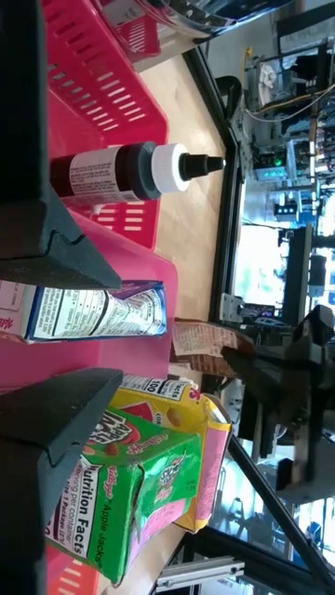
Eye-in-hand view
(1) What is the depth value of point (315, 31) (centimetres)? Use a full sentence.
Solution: The depth of point (315, 31) is 381.2 cm.
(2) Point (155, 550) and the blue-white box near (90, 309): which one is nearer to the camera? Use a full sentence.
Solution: From the camera's viewpoint, the closer of point (155, 550) and the blue-white box near (90, 309) is the blue-white box near (90, 309).
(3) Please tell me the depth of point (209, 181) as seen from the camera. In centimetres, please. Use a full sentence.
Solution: The camera's distance to point (209, 181) comes out to 50.5 cm.
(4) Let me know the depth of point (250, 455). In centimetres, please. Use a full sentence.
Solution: From the look of it, point (250, 455) is 79.3 cm from the camera.
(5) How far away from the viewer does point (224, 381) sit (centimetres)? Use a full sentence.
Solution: From the viewpoint of this photo, point (224, 381) is 58.2 cm away.
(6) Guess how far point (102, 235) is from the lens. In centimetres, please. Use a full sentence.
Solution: From the look of it, point (102, 235) is 17.9 cm from the camera.
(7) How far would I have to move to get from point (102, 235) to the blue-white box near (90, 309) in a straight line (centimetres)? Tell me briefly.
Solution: Straight-line distance, point (102, 235) to the blue-white box near (90, 309): 5.7 cm.
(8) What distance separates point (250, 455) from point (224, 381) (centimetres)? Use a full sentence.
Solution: The vector from point (250, 455) to point (224, 381) has a length of 34.8 cm.
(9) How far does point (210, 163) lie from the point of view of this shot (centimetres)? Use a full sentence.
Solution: Point (210, 163) is at a depth of 17.0 cm.
